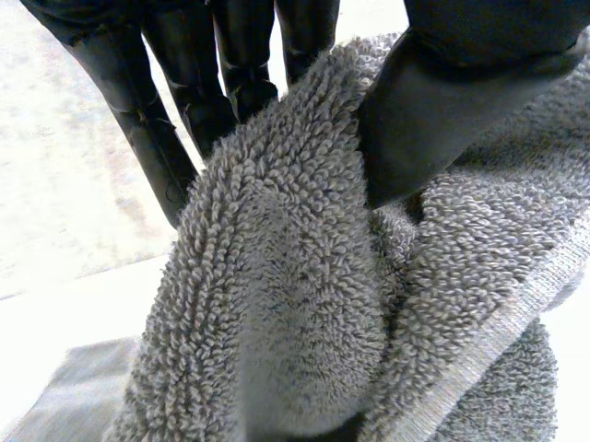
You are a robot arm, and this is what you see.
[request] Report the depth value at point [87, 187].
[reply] Roughly 59.8 cm.
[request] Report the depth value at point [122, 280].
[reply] Roughly 59.1 cm.
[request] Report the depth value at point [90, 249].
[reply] Roughly 61.5 cm.
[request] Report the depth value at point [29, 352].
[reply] Roughly 41.0 cm.
